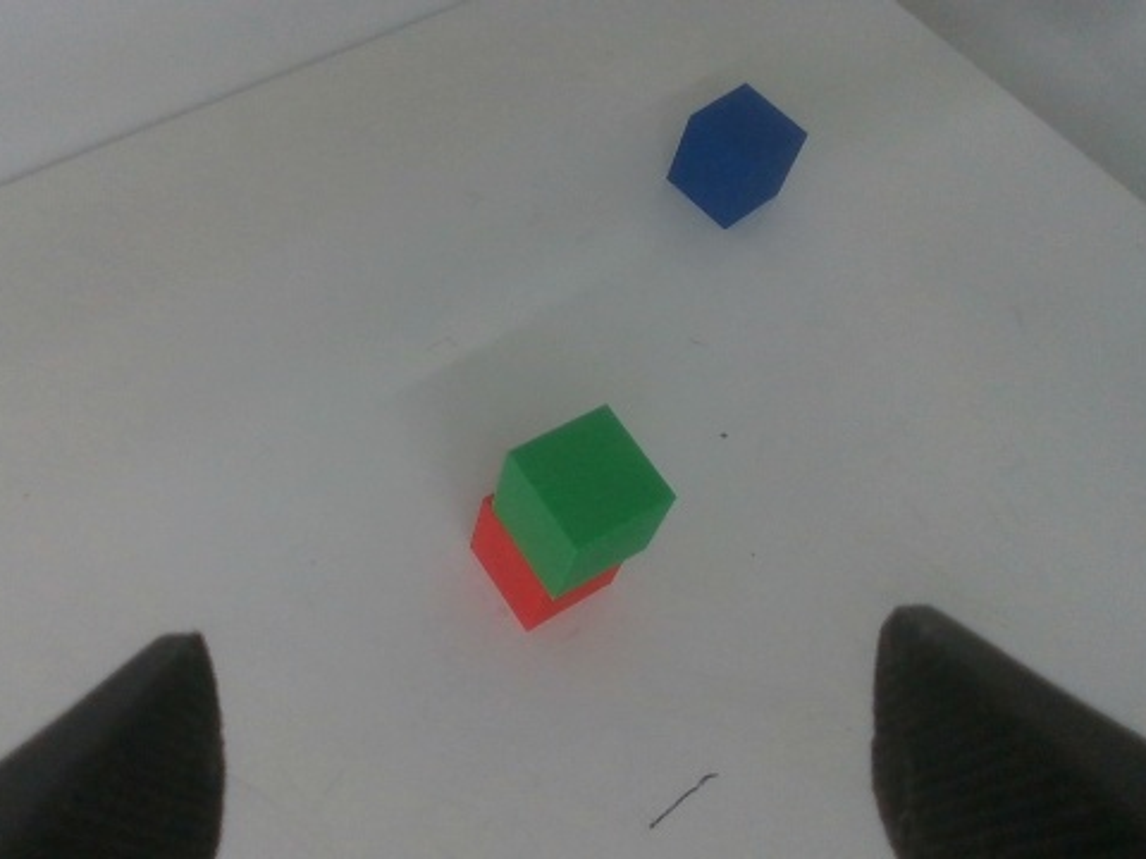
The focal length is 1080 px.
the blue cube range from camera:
62 centimeters
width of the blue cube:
7 centimeters
